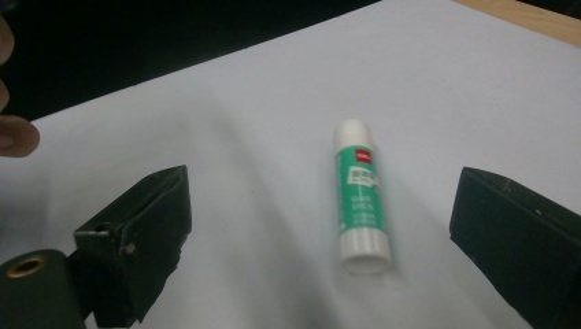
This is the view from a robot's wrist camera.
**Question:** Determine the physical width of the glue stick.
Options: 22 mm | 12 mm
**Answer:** 22 mm

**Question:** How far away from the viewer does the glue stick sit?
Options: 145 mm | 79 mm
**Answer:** 145 mm

